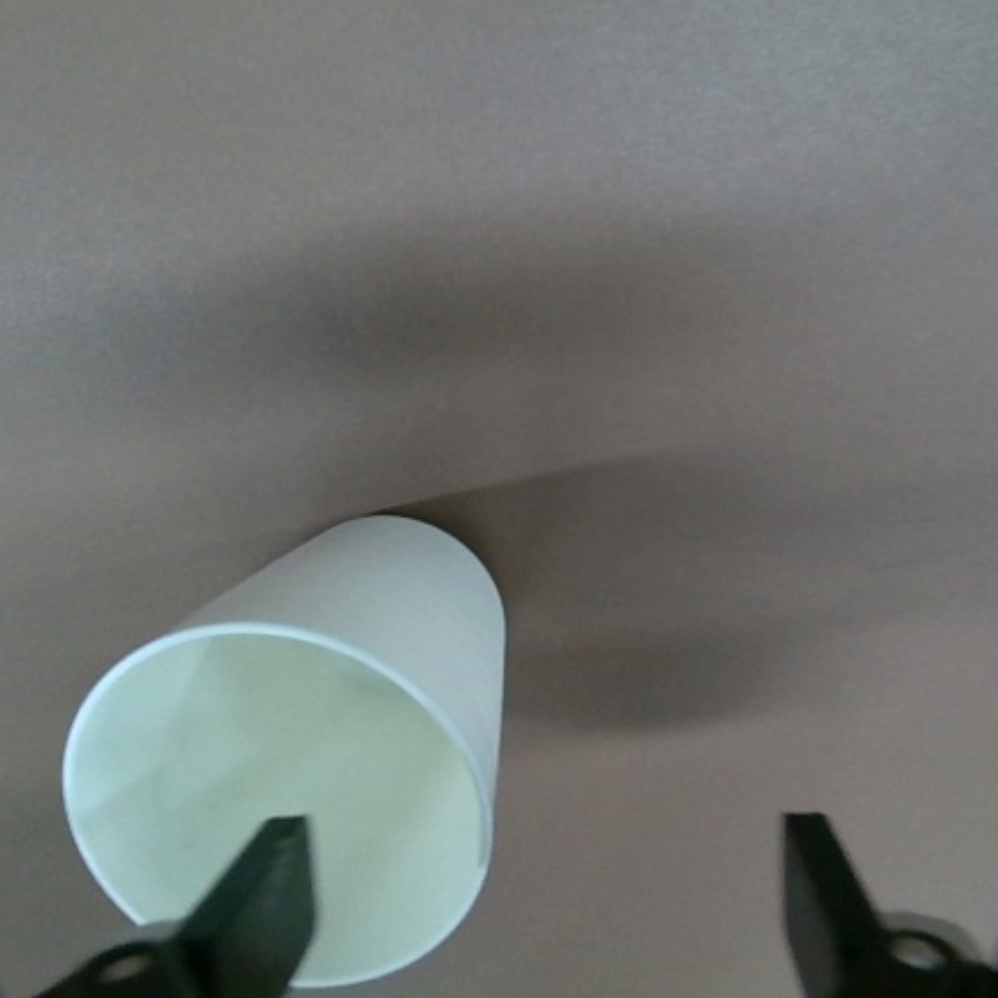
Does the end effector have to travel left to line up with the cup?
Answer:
yes
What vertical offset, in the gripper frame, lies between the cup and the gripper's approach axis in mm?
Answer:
up: 5mm
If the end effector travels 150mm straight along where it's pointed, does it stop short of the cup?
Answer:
no
